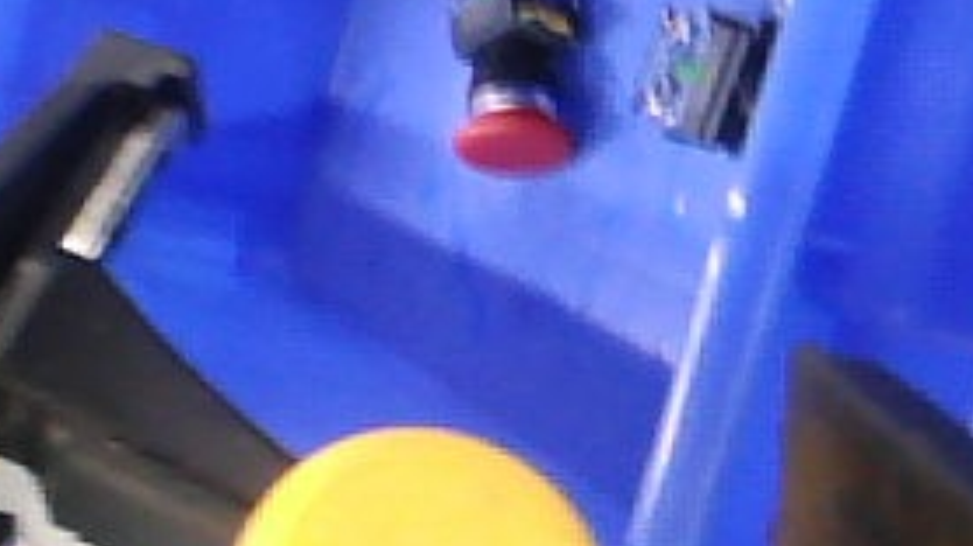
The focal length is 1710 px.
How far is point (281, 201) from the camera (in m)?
0.68
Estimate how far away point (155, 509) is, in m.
0.22
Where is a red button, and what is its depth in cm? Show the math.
Pixel: (512, 141)
Endpoints: (456, 141), (575, 141)
Apparent size = 575 - 456 = 119 px
True size: about 3.7 cm
Depth = focal length * true size / apparent size = 1710 * 3.7 / 119 = 53.2 cm
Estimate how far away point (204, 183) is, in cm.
66.4
